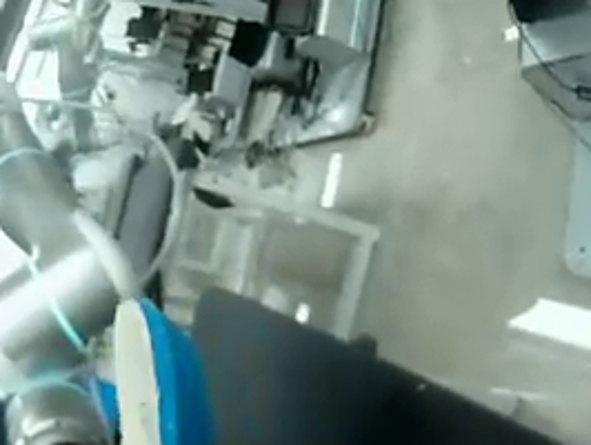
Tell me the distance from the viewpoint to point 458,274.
Roughly 1.232 m.

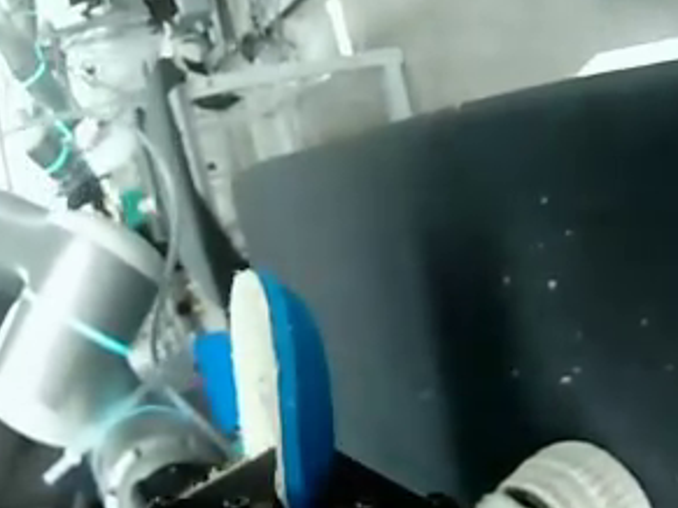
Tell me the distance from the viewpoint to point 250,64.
Roughly 2.622 m.

